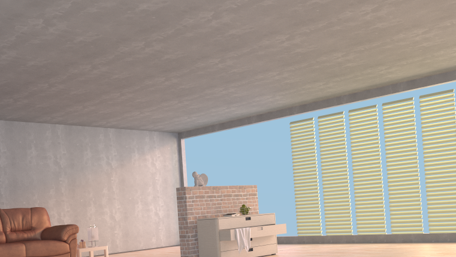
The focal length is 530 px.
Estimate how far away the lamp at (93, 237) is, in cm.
909.8
